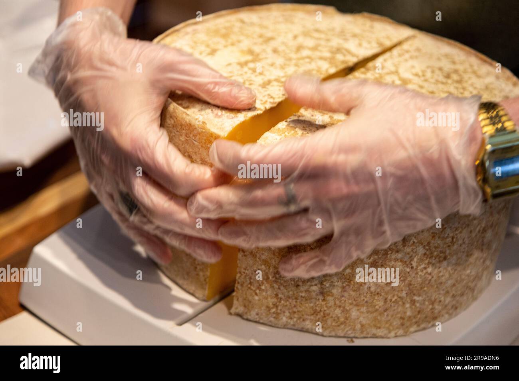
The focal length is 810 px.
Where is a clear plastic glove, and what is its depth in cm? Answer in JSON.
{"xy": [349, 176], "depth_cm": 47.8}
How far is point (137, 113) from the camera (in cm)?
52.6
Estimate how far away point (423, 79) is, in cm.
58.4
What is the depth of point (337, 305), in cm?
53.8
